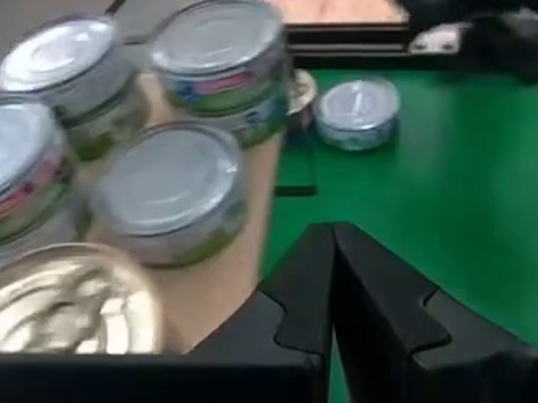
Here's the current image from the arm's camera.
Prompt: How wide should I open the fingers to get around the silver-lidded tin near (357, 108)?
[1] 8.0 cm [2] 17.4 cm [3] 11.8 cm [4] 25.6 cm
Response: 1

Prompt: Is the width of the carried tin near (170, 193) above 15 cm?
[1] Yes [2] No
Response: 2

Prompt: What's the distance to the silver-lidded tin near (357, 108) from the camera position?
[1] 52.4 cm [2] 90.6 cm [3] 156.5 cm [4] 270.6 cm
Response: 1

